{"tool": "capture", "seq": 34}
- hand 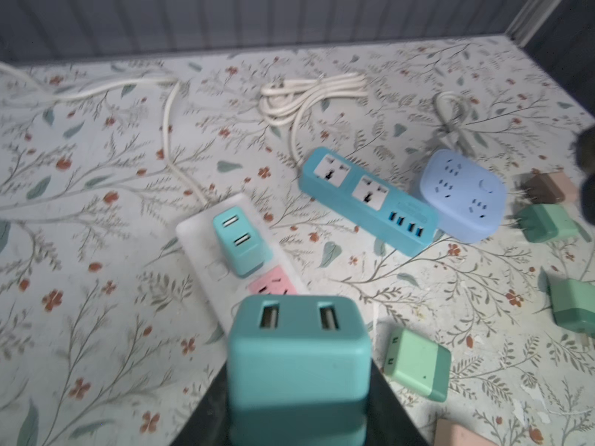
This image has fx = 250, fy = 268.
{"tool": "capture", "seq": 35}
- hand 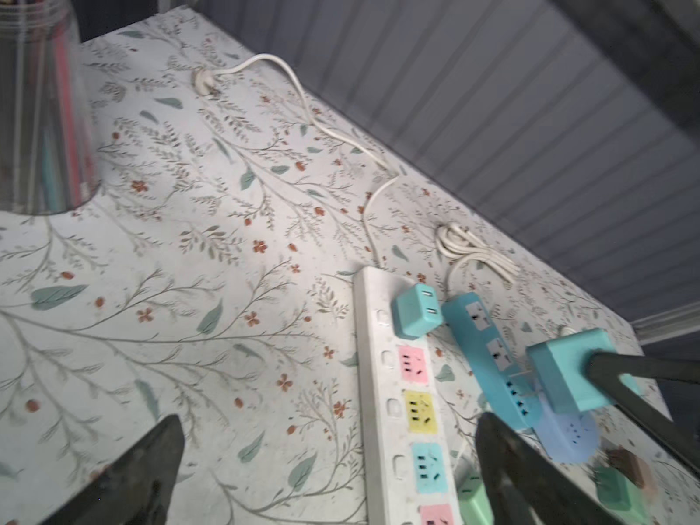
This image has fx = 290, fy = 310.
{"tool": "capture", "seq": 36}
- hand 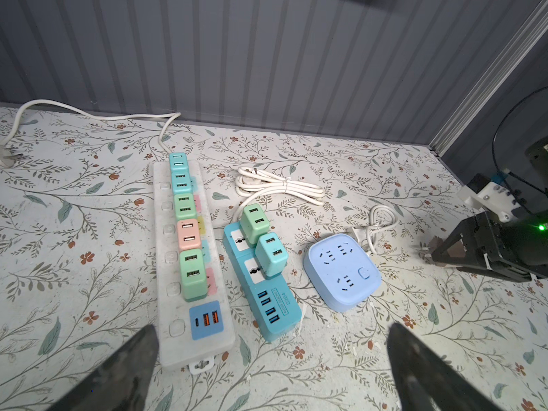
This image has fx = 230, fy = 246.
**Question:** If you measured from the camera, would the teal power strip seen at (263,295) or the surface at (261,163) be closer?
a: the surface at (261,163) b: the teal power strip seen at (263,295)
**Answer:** b

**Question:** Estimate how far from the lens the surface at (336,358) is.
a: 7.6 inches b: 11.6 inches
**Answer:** b

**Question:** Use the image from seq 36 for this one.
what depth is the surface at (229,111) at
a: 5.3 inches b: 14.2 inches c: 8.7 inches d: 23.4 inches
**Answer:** d

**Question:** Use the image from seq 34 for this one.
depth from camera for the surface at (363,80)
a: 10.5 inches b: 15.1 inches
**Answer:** b

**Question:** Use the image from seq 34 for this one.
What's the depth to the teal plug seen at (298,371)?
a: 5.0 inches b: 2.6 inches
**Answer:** b

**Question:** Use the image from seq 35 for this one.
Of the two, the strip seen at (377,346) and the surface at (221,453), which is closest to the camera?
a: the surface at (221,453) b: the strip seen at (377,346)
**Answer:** a

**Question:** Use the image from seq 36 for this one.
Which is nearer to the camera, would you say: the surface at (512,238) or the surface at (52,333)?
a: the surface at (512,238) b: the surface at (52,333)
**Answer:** b

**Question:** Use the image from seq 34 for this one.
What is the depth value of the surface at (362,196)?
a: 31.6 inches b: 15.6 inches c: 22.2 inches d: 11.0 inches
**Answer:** d

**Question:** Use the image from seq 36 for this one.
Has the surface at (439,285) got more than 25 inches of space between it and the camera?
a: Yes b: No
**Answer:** b

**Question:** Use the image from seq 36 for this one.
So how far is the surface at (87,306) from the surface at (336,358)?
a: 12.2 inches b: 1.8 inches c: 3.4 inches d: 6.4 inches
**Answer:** a

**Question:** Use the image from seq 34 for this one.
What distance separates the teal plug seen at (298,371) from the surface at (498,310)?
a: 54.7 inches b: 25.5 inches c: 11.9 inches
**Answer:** c

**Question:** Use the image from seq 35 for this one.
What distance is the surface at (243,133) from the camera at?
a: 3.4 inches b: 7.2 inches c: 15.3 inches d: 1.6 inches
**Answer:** c

